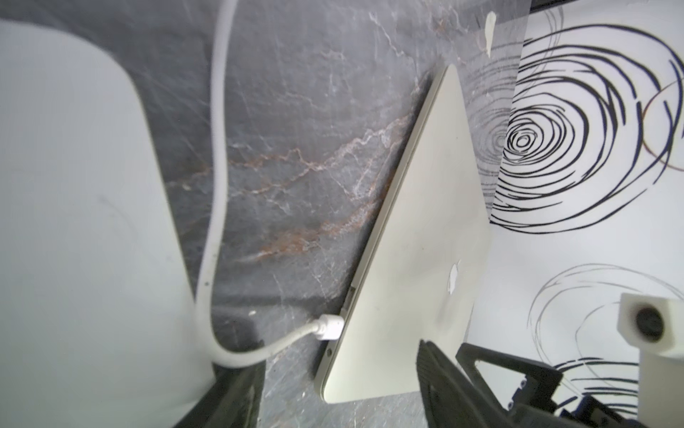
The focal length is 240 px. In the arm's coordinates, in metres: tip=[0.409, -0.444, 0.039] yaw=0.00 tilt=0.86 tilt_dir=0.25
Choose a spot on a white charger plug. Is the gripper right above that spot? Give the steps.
White charger plug: pixel (329, 326)
Spot straight below the gripper: (298, 321)
Offset right in the image ~ 0.011 m
Offset up in the image ~ -0.004 m
Image right, in the arm's axes = (cos(yaw), sin(yaw)) = (cos(0.00), sin(0.00)) = (1.000, 0.000)
Image up, in the arm's axes = (-sin(yaw), cos(yaw)) = (0.000, 1.000)
Move = offset right * image right + offset up * image up = 0.011 * (1.000, 0.000) + (-0.004) * (0.000, 1.000) = (0.011, -0.004) m
New position = tip + move = (0.409, -0.444) + (0.011, -0.004) = (0.420, -0.448) m
Length of the move = sqrt(0.011**2 + (-0.004)**2) = 0.012 m
Lined up (within 0.02 m)? 0.012 < 0.02, so yes
